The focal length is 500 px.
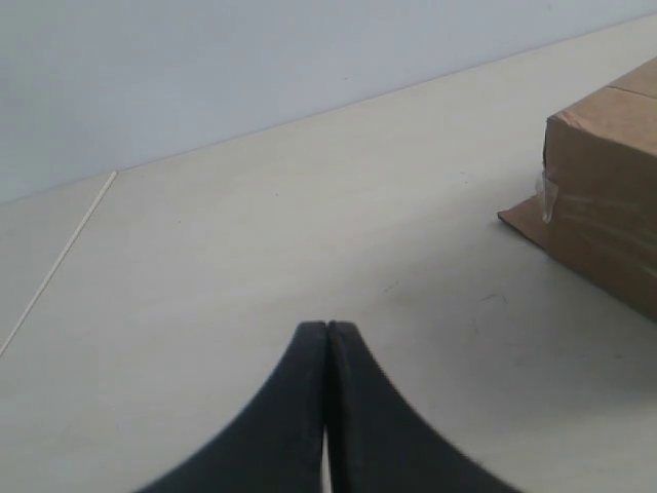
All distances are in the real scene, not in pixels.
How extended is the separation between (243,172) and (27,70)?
0.283 m

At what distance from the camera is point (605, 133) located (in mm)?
261

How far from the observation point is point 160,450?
31.6 centimetres

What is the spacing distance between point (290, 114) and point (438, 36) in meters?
0.206

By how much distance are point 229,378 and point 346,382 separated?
0.277m

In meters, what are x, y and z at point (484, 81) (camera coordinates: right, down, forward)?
(0.183, -0.165, 0.590)

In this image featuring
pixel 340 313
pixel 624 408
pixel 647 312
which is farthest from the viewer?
pixel 340 313

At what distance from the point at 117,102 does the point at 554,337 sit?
56.2cm

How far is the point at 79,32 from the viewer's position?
579mm

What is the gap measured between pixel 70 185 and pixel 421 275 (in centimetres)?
55.9

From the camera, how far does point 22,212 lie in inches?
27.15

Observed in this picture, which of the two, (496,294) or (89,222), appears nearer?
(496,294)

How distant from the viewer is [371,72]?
0.631 metres

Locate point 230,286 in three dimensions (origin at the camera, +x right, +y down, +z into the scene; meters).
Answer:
(-0.081, 0.053, 0.426)

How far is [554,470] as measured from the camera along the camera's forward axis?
23.9 centimetres

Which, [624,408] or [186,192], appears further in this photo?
[186,192]

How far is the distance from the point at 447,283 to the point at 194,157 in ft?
1.403

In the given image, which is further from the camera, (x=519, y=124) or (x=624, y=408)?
(x=519, y=124)

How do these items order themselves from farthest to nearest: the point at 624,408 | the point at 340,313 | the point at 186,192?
the point at 186,192 > the point at 340,313 > the point at 624,408

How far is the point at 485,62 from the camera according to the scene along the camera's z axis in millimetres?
633

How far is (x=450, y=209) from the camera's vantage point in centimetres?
42.0

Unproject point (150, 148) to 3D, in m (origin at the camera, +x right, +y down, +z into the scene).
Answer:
(-0.235, -0.100, 0.677)

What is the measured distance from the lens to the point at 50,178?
0.697m
